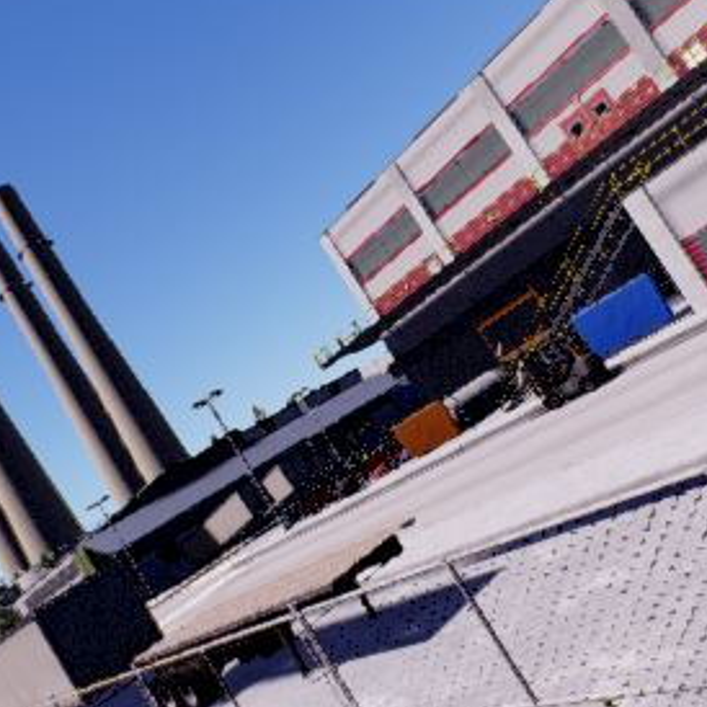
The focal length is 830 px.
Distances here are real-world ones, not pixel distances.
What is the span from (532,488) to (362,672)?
5.37 m

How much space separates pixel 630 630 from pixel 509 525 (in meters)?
6.30

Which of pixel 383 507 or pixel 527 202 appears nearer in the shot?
pixel 383 507

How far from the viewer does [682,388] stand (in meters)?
18.9

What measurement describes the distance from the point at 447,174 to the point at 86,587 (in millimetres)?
29918

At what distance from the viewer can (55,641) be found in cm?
2276

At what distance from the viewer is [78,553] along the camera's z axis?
8111 centimetres

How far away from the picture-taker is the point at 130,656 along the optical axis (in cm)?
2350

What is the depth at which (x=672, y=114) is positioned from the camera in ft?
116

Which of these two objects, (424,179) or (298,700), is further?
(424,179)

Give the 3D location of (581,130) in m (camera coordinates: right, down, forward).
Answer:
(10.98, -10.68, 38.53)

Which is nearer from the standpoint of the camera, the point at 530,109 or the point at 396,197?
the point at 530,109

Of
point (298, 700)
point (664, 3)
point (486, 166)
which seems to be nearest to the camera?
point (298, 700)

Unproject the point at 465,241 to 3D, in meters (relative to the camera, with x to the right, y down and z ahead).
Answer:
(5.82, -5.76, 41.60)

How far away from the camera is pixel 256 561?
49041mm

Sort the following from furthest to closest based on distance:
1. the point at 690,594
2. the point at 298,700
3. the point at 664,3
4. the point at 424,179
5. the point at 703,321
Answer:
the point at 424,179 > the point at 664,3 > the point at 703,321 > the point at 298,700 > the point at 690,594

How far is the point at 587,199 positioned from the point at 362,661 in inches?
1202

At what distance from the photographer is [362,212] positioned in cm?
5065

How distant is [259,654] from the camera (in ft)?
68.4

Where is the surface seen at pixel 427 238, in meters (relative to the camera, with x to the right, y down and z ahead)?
(4.42, -6.75, 47.83)

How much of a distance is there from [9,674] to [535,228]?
1199 inches

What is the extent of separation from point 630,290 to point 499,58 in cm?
1575

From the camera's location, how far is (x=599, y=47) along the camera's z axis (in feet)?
120
